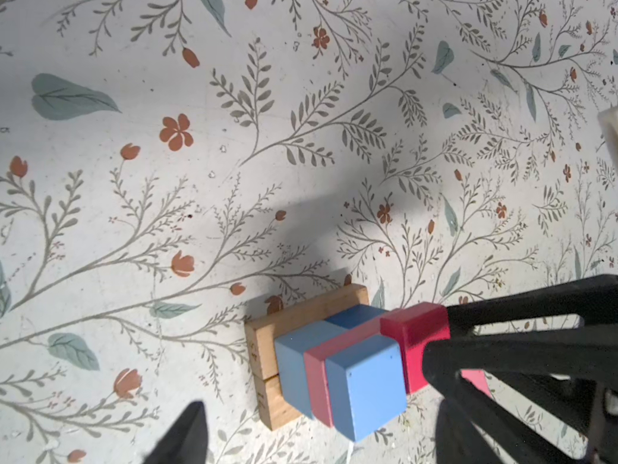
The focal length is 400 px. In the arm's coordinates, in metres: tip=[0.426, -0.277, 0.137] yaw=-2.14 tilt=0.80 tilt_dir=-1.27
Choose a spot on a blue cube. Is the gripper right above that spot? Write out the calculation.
Blue cube: pixel (365, 369)
Where the gripper would land: (177, 335)
Error right in the image: about 0.054 m
Error up in the image: about -0.007 m
Image right, in the arm's axes = (cos(yaw), sin(yaw)) = (cos(-2.14), sin(-2.14)) = (-0.539, -0.842)
Image up, in the arm's axes = (-sin(yaw), cos(yaw)) = (0.842, -0.539)
Move = error right * image right + error up * image up = 0.054 * (-0.539, -0.842) + (-0.007) * (0.842, -0.539) = (-0.035, -0.042) m
Target = tip + move = (0.426, -0.277) + (-0.035, -0.042) = (0.391, -0.319) m
Length of the move = sqrt((-0.035)^2 + (-0.042)^2) = 0.055 m
Lined up (within 0.02 m)? 0.055 >= 0.02, so no
